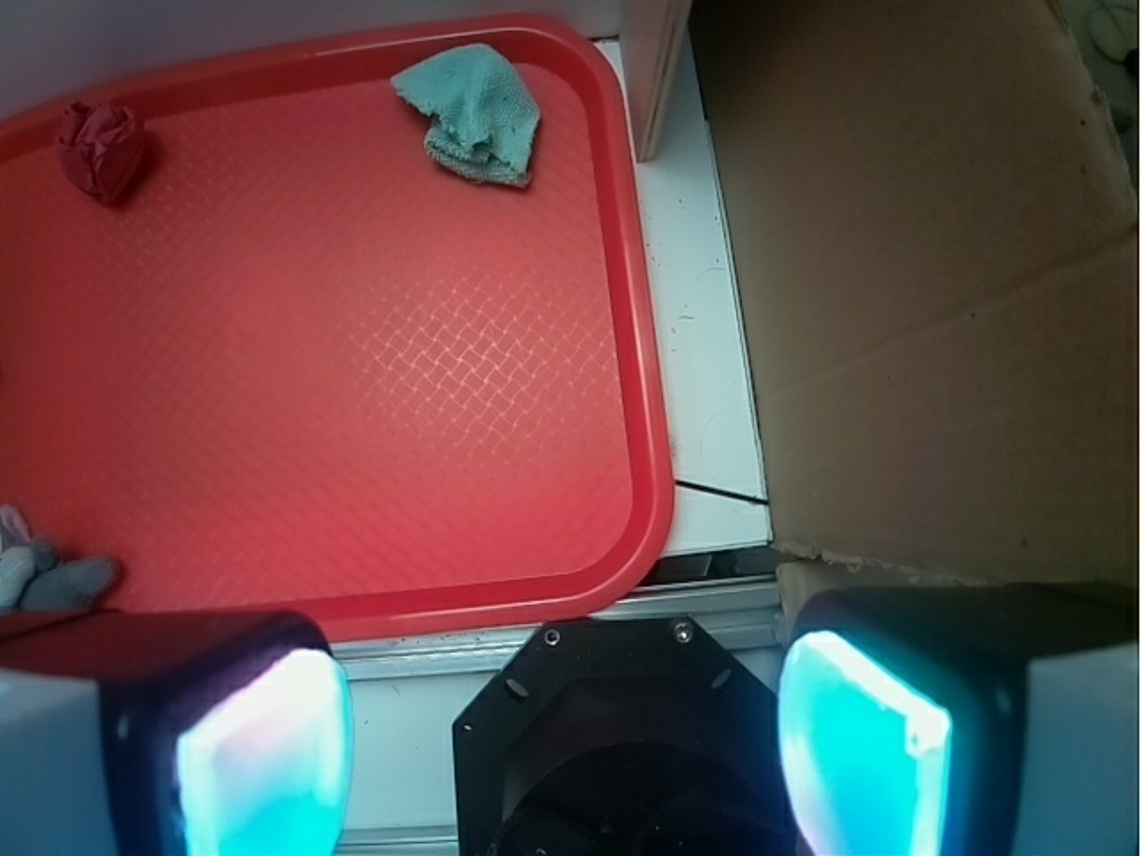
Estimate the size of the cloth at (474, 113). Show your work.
Actual span: about 7.3 cm
Endpoints: (443, 52), (510, 184)
Apparent span = sqrt((510 - 443)^2 + (184 - 52)^2) = 148 px
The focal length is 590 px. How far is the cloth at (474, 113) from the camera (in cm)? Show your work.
Depth = focal length * actual span / apparent span = 590 * 7.3 / 148 = 29.1 cm
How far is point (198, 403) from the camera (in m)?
0.302
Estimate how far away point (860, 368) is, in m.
0.199
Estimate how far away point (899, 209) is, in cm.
16.7
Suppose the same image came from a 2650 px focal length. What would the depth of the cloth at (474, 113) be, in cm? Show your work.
Depth = focal length * actual span / apparent span = 2650 * 7.3 / 148 = 130.7 cm
